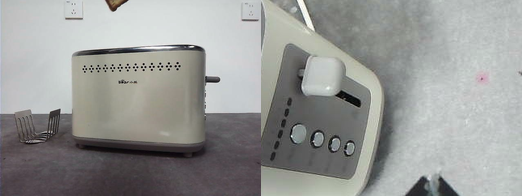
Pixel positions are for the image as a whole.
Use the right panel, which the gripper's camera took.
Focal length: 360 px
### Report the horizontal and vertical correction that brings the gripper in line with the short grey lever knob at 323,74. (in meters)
0.074 m to the left; 0.010 m up.

